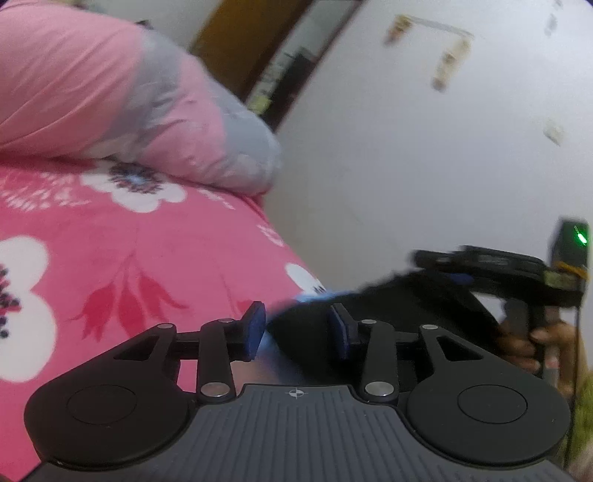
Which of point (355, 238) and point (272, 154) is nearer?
point (272, 154)

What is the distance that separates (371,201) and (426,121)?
48.0cm

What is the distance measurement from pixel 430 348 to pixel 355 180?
133.5 cm

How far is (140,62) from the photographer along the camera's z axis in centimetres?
35.7

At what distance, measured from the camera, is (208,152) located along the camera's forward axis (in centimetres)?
59.9

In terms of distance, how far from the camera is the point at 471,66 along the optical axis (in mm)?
927

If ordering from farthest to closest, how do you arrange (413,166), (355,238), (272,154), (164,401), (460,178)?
(355,238), (413,166), (460,178), (272,154), (164,401)

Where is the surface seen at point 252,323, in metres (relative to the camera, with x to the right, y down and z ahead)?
(-0.018, 0.032, 0.110)

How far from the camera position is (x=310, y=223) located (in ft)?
4.96

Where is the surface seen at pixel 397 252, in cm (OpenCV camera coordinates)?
(44.0, 3.7, 117.9)

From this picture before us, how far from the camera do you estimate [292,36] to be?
6.584 ft

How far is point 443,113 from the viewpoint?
3.431 ft

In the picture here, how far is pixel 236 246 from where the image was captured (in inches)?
20.21

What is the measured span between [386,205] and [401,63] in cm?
79.6

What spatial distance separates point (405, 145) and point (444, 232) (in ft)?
1.45

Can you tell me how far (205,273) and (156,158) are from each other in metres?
0.30

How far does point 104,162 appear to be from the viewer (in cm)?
45.7

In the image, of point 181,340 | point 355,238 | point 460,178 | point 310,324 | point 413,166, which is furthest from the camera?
point 355,238

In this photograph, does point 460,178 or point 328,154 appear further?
point 328,154

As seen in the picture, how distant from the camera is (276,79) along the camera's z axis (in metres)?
2.24

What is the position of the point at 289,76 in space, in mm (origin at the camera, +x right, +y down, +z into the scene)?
(-68, -1435, 2071)

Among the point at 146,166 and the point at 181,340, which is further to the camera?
the point at 146,166

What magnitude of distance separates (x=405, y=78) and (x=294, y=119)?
760 millimetres
